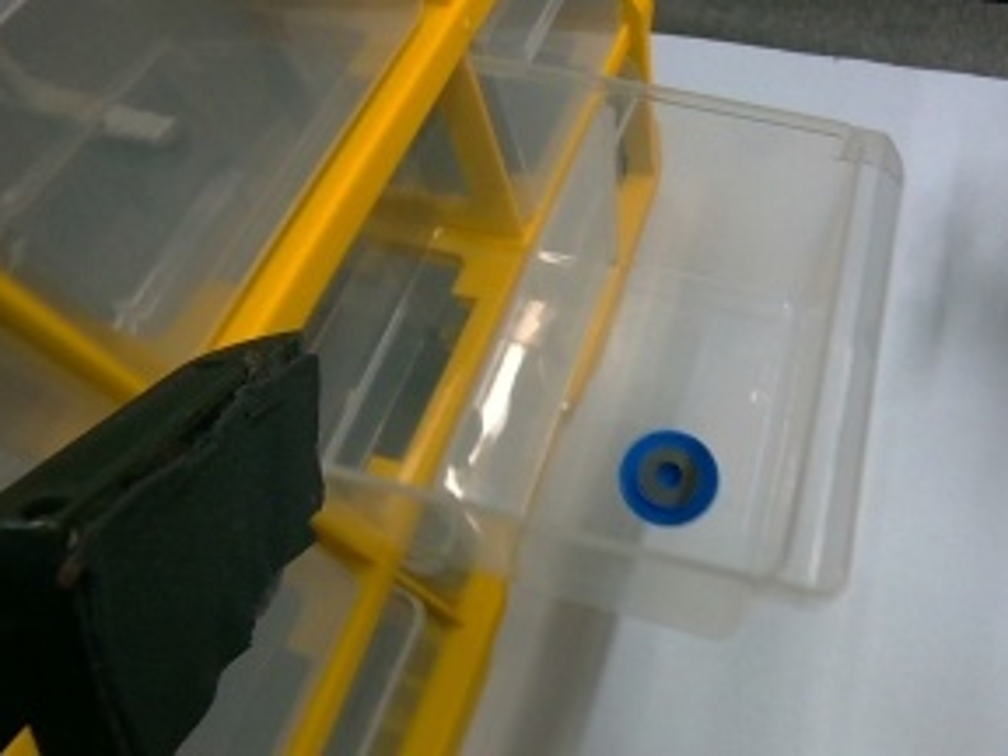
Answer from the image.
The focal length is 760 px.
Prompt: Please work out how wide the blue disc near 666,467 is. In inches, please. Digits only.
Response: 1.1

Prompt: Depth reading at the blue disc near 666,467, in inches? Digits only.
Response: 8.8

